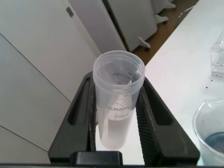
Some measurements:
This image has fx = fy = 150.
farther one between the spot at (x=165, y=90) and the spot at (x=46, y=101) = spot at (x=46, y=101)
depth gap the spot at (x=37, y=131) vs the spot at (x=8, y=107) (meters) = 0.154
the spot at (x=118, y=75) range from camera (meters) = 0.119
distance between the spot at (x=118, y=75) and the spot at (x=46, y=101) (meters) = 1.024
closest between the spot at (x=196, y=57) and the spot at (x=112, y=70) = spot at (x=112, y=70)
the spot at (x=196, y=57) / the spot at (x=8, y=107) distance (meters) = 0.989
